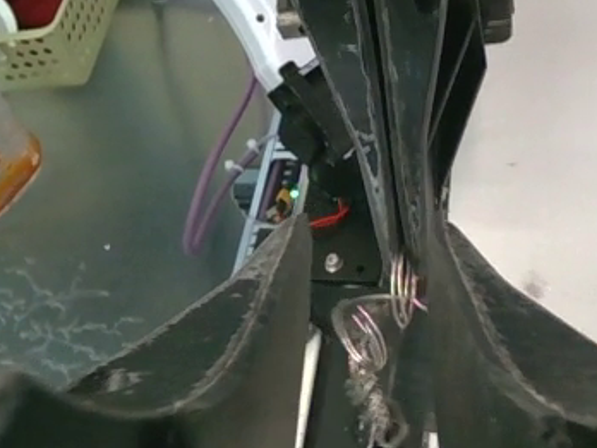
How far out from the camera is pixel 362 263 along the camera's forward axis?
22.41 inches

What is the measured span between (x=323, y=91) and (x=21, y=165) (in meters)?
0.32

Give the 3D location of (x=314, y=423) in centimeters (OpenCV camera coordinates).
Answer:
(1.3, 13.4, 52.2)

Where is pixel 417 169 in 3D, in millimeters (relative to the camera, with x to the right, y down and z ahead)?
(33, -15, 198)

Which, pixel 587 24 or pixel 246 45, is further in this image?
pixel 587 24

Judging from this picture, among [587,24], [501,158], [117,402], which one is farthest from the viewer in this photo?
[587,24]

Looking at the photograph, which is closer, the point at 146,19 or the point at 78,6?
the point at 78,6

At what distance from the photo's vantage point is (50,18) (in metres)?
0.78

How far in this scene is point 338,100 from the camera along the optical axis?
0.20 meters

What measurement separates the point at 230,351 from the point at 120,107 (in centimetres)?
68.0

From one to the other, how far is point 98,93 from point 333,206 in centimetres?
29.8

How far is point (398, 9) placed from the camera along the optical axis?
17.9cm

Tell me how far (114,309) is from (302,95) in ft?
0.79

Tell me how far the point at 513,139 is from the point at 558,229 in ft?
0.30

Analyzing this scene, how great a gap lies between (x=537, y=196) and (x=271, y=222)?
216 mm

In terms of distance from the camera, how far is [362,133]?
0.20 metres

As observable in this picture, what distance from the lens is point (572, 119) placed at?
603 millimetres

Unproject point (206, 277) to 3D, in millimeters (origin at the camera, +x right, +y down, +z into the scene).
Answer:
(-71, 40, 603)

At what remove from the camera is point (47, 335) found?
1.999 ft

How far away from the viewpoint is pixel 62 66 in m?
0.74

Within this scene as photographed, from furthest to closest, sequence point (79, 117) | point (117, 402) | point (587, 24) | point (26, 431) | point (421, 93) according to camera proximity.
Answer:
1. point (79, 117)
2. point (587, 24)
3. point (421, 93)
4. point (117, 402)
5. point (26, 431)

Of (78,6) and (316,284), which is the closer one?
(316,284)

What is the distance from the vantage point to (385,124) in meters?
0.20
